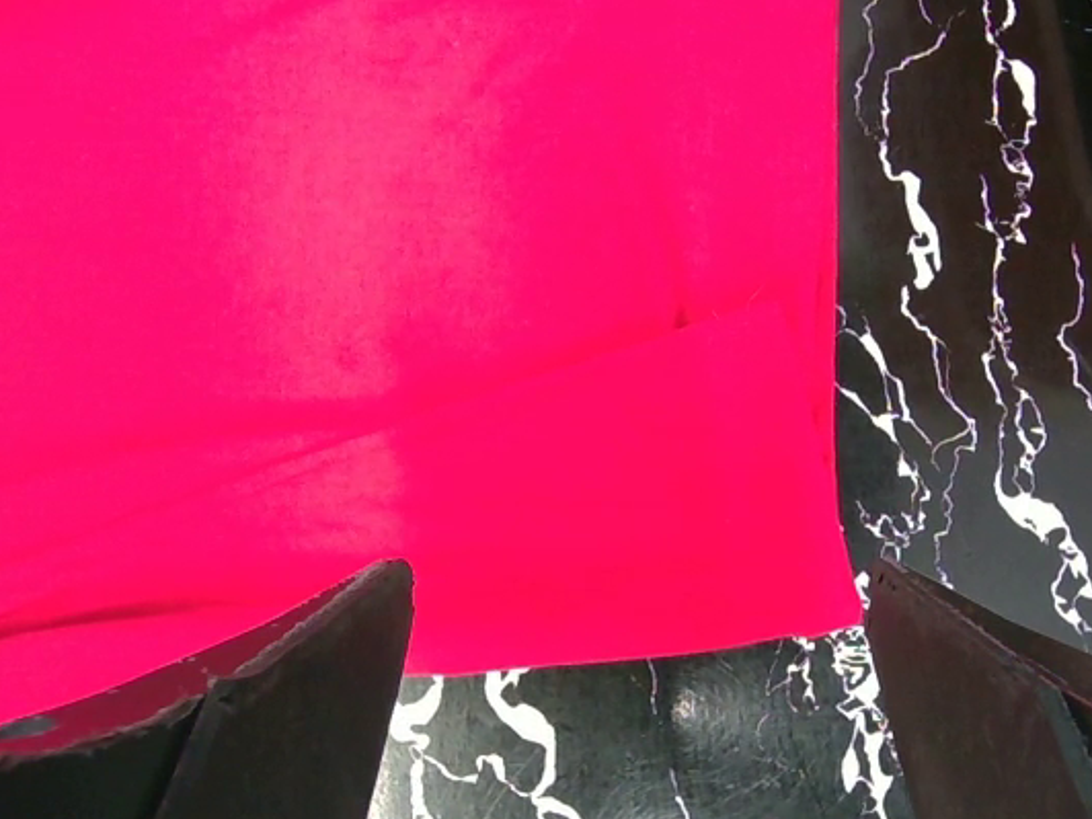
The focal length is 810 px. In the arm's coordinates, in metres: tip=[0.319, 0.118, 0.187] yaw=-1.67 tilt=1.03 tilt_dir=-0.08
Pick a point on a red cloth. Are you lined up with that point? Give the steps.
Red cloth: at (349, 253)
Spot straight below the gripper: (651, 595)
Offset right in the image: about -0.125 m
Offset up in the image: about 0.142 m
Image right, in the arm's axes = (cos(yaw), sin(yaw)) = (cos(-1.67), sin(-1.67)) = (-0.099, -0.995)
Image up, in the arm's axes = (-sin(yaw), cos(yaw)) = (0.995, -0.099)
Move = offset right * image right + offset up * image up = -0.125 * (-0.099, -0.995) + 0.142 * (0.995, -0.099) = (0.154, 0.110) m
Goal = tip + move = (0.319, 0.118) + (0.154, 0.110) = (0.473, 0.228) m
Distance to move = sqrt(0.154^2 + 0.110^2) = 0.189 m
Lined up (within 0.02 m)? 0.189 >= 0.02, so no
